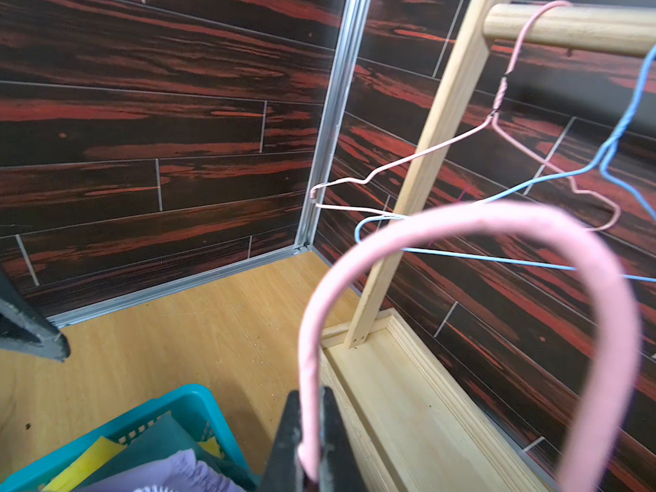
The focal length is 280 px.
Question: What's the distance to the spot at pixel (379,158) from the camera position?
Answer: Around 67.6 centimeters

Question: If you measured straight from the spot at pixel (469,161) to the spot at pixel (403,301) with a ruler, what would you get?
Answer: Around 32.5 centimeters

Question: Is the camera more than 30 centimeters away from the spot at pixel (403,301)?
Answer: Yes

Question: Tell me the distance from the viewpoint to the spot at pixel (469,161).
Answer: Around 53.3 centimeters

